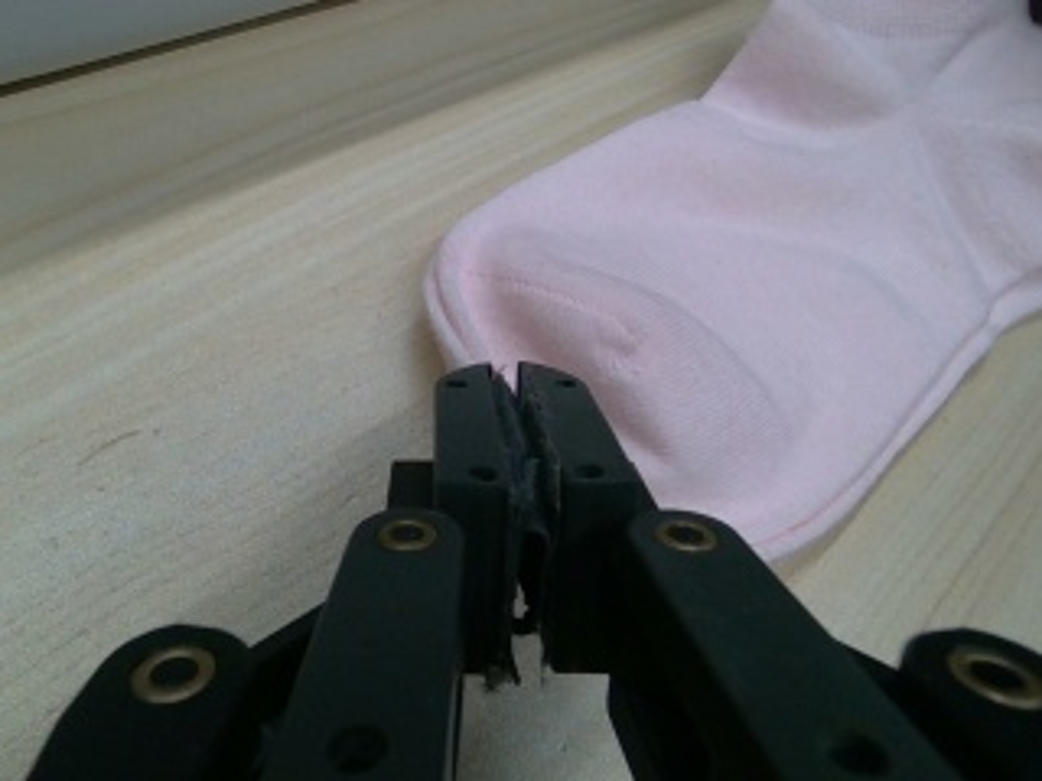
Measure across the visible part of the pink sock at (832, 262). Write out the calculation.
True size: about 8.6 cm
Edges: (679, 105), (951, 385)
Apparent size = sqrt((951 - 679)^2 + (385 - 105)^2) = 390 px
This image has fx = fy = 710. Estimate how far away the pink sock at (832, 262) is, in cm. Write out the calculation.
Depth = focal length * true size / apparent size = 710 * 8.6 / 390 = 15.7 cm
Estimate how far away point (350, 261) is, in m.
0.132
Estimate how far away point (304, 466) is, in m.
0.110
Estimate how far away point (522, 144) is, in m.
0.160
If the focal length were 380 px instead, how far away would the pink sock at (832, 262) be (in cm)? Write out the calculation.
Depth = focal length * true size / apparent size = 380 * 8.6 / 390 = 8.4 cm
